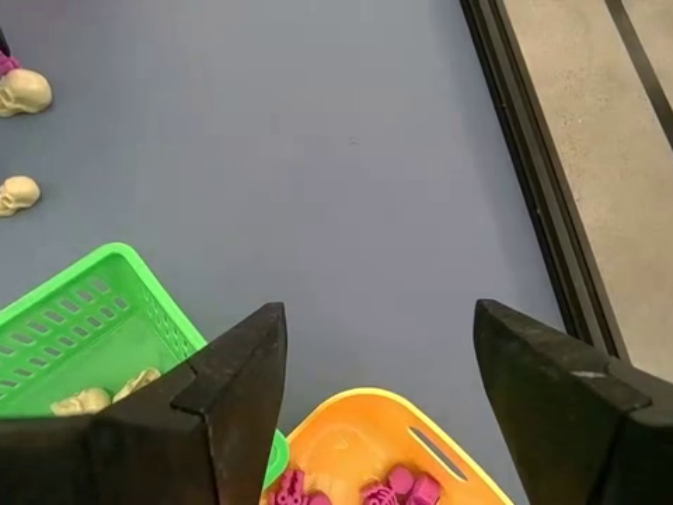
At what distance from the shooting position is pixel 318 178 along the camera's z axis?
27.0 cm

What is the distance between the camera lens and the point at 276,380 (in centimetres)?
9.4

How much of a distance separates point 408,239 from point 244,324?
0.188m

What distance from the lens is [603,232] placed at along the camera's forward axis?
1.257 metres

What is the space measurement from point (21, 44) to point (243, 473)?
0.300 metres

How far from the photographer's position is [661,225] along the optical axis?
4.264 feet

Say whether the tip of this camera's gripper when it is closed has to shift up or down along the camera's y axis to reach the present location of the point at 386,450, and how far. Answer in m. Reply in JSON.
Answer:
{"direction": "down", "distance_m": 0.079}

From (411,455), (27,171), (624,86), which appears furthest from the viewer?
(624,86)

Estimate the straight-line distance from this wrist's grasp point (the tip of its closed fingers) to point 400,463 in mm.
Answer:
143

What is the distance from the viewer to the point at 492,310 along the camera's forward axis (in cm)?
9.8

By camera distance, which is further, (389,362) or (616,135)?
(616,135)

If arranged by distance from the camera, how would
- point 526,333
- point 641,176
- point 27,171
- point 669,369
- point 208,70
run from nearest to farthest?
point 526,333, point 27,171, point 208,70, point 669,369, point 641,176

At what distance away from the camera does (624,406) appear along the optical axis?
61 mm

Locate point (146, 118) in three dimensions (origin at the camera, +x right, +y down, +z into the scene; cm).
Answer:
(-11.0, -7.7, 26.3)

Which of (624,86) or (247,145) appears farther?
(624,86)

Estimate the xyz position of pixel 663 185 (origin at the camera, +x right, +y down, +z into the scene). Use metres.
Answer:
(0.968, -0.197, 1.345)

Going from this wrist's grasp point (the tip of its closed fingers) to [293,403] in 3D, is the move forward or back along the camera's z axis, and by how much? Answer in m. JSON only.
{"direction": "forward", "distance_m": 0.120}

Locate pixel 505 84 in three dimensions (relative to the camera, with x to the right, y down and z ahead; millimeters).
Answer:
(112, -111, 303)

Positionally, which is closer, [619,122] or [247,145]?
[247,145]

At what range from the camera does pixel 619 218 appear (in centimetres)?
128.1

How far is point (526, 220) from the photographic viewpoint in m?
0.286

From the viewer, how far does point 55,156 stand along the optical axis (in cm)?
24.7

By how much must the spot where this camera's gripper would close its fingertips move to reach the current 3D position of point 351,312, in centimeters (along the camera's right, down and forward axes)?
(-0.2, 1.4, 14.0)

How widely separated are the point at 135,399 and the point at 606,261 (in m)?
1.389

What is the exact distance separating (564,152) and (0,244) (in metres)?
1.399

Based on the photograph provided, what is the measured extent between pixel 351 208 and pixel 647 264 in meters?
1.295

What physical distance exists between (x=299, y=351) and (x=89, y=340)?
0.330 feet
